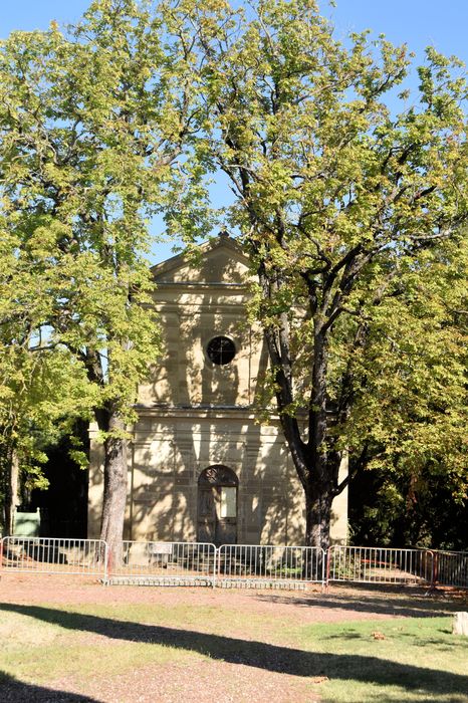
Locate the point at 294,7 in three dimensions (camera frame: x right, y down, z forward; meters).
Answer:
(1.69, -9.59, 26.00)

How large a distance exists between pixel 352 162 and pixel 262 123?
3.40 meters

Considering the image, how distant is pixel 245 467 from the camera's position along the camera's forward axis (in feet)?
99.8

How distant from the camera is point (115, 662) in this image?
12.2m

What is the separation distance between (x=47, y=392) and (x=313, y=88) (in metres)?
10.9

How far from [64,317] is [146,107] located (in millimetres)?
6977

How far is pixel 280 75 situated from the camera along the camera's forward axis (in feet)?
85.7

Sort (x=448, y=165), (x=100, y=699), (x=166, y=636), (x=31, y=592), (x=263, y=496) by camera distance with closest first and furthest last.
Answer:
(x=100, y=699)
(x=166, y=636)
(x=31, y=592)
(x=448, y=165)
(x=263, y=496)

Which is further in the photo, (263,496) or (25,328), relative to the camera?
(263,496)

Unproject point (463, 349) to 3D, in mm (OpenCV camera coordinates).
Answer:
(5561, -37, 22609)

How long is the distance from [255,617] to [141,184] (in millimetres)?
12274

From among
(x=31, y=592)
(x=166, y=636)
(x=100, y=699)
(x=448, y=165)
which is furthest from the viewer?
(x=448, y=165)

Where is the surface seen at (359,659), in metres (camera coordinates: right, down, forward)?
(1.71, 4.22, 12.79)

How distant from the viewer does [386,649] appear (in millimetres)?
13484

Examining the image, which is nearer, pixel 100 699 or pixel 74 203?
pixel 100 699

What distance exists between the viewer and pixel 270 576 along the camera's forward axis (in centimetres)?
2419

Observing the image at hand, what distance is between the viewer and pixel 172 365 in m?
30.6

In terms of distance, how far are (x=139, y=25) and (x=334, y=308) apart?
32.5 feet

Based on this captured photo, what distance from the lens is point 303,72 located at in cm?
2614

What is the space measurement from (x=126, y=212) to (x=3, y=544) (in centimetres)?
947

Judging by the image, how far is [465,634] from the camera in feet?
48.8

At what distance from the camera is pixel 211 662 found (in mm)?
12484

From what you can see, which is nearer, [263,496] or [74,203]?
[74,203]
